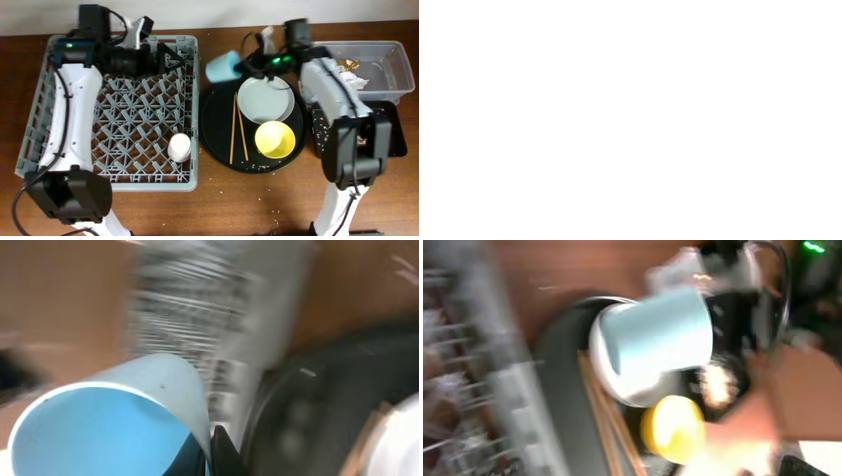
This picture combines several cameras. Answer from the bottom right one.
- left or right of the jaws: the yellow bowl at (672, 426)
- Right.
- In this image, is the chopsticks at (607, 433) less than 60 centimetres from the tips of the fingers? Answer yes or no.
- Yes.
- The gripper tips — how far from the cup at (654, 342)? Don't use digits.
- Thirteen centimetres.
